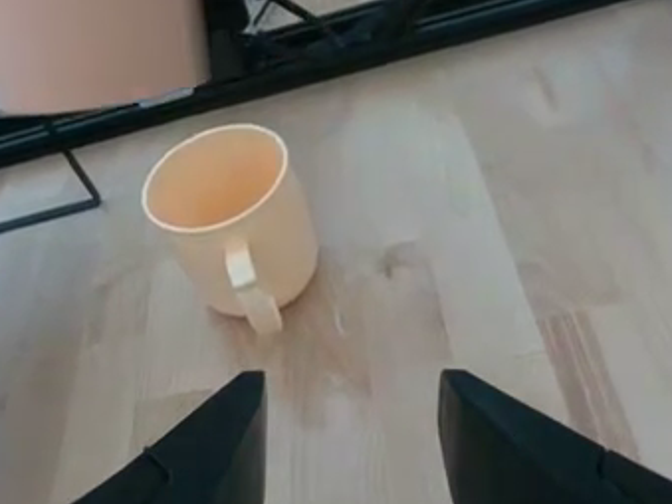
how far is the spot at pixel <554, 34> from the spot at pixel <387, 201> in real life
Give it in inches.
About 8.4 in

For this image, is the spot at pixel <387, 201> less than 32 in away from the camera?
Yes

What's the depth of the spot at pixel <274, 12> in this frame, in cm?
About 63.1 cm

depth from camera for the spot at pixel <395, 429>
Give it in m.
About 0.329 m

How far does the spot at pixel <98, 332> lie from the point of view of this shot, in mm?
About 423 mm

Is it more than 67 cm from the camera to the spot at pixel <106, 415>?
No

